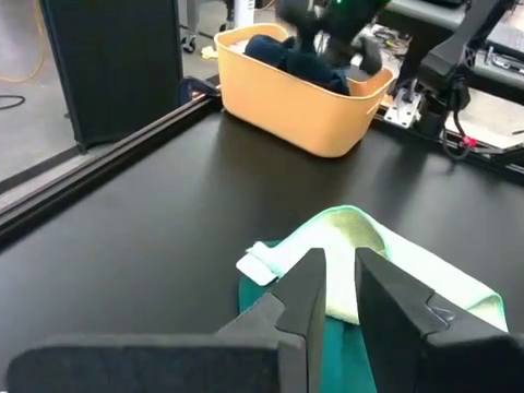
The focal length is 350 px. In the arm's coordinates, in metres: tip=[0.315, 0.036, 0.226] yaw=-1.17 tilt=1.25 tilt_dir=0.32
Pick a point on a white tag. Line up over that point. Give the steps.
White tag: pixel (257, 265)
Spot straight below the gripper: below the picture
Offset right in the picture ≈ -0.020 m
Offset up in the picture ≈ 0.154 m
Picture right, in the arm's axes = (cos(yaw), sin(yaw)) = (cos(-1.17), sin(-1.17)) = (0.390, -0.921)
Picture up, in the arm's axes = (-sin(yaw), cos(yaw)) = (0.921, 0.390)
Move = offset right × picture right + offset up × picture up = -0.020 × (0.390, -0.921) + 0.154 × (0.921, 0.390) = (0.134, 0.078) m
New position = tip + move = (0.315, 0.036) + (0.134, 0.078) = (0.449, 0.114) m
Length of the move = √(0.134² + 0.078²) = 0.155 m
Already lined up (within 0.02 m)? 0.155 ≥ 0.02, so no
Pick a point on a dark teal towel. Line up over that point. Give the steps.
Dark teal towel: pixel (333, 329)
Spot straight below the gripper: below the picture
Offset right in the picture ≈ 0.045 m
Offset up in the picture ≈ 0.081 m
Picture right, in the arm's axes = (cos(yaw), sin(yaw)) = (cos(-1.17), sin(-1.17)) = (0.390, -0.921)
Picture up, in the arm's axes = (-sin(yaw), cos(yaw)) = (0.921, 0.390)
Move = offset right × picture right + offset up × picture up = 0.045 × (0.390, -0.921) + 0.081 × (0.921, 0.390) = (0.092, -0.010) m
New position = tip + move = (0.315, 0.036) + (0.092, -0.010) = (0.407, 0.026) m
Length of the move = √(0.092² + (-0.010)²) = 0.093 m
Already lined up (within 0.02 m)? 0.093 ≥ 0.02, so no
